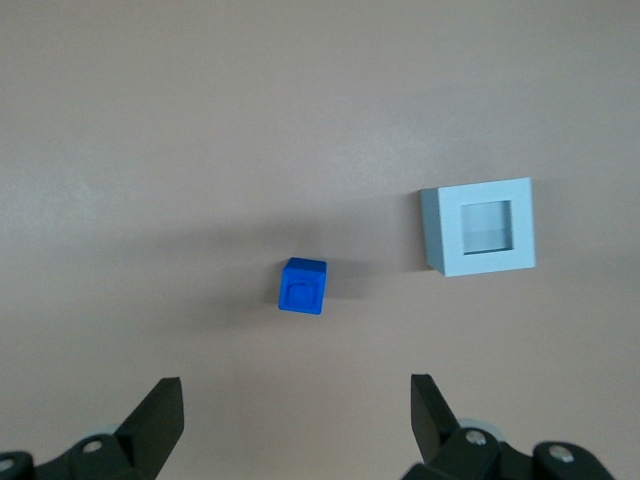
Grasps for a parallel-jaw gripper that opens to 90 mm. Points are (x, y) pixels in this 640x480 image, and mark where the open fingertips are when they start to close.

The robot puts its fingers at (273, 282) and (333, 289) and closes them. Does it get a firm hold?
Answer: Yes

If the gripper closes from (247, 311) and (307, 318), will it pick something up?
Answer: No

